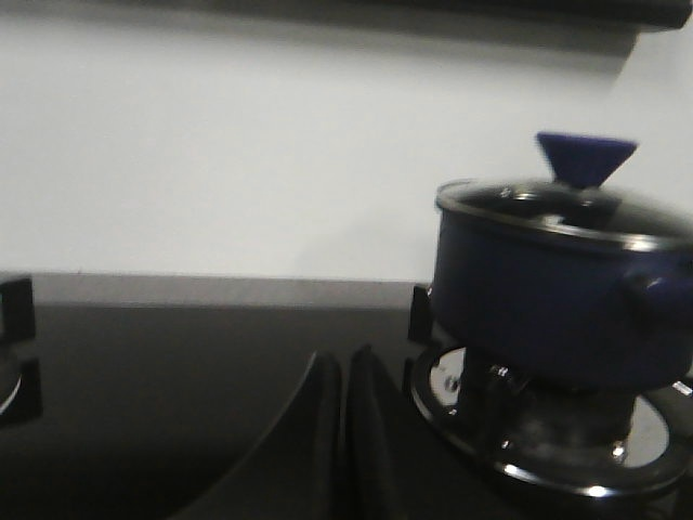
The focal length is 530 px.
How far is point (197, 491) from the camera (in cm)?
28.4
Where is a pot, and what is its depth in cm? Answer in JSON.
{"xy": [552, 294], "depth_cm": 27.8}
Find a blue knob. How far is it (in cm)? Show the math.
Location: (585, 157)
Edges: (582, 189), (587, 136)
Size in the image = sqrt((587 - 582)**2 + (189 - 136)**2) = 53 px
Physical size ~ 3.2 cm
Depth = focal length * physical size / size in the image = 530 * 3.2 / 53 = 32.0 cm
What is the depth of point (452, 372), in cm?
40.6
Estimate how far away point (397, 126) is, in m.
0.570
